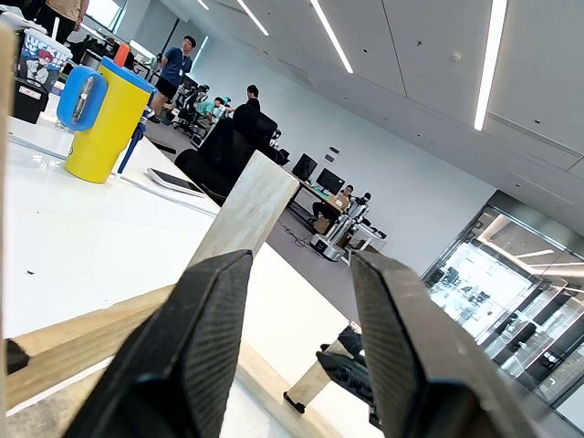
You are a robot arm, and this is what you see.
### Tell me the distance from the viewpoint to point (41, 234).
Around 33.3 centimeters.

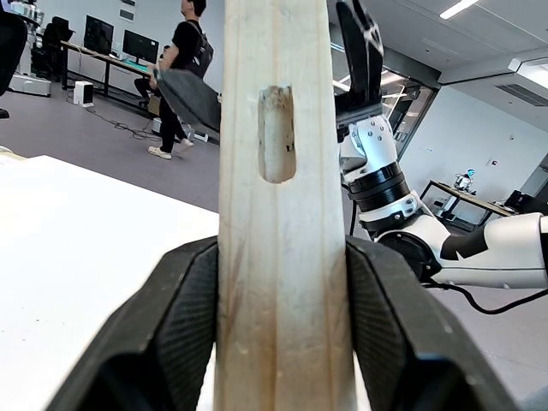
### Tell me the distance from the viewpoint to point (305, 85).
Around 8.9 centimeters.

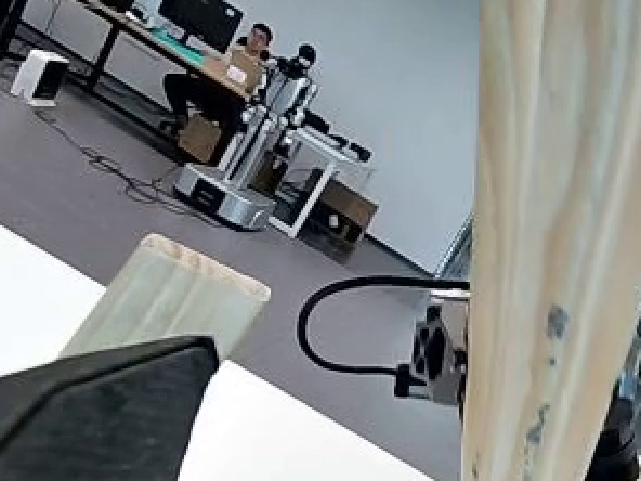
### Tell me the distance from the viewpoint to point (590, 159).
Around 9.3 centimeters.

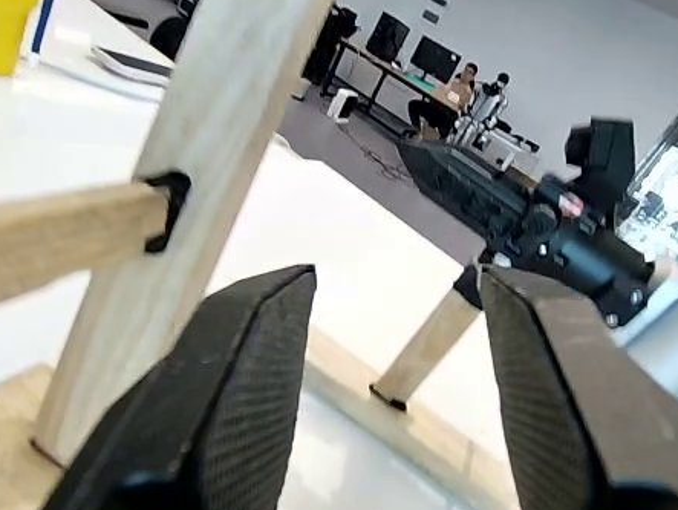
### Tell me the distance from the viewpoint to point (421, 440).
Around 29.8 centimeters.

